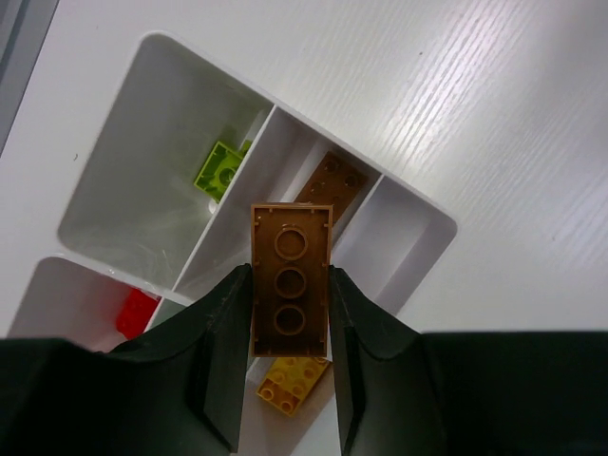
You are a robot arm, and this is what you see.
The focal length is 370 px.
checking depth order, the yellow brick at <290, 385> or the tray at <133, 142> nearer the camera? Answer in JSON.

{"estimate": "tray"}

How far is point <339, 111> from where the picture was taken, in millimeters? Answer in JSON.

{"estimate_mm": 248}

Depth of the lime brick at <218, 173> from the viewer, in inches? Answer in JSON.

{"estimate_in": 9.0}

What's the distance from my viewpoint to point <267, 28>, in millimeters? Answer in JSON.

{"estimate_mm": 249}

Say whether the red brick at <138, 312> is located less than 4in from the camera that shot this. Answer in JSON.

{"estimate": false}

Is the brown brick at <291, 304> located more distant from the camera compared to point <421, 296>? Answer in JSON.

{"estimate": false}

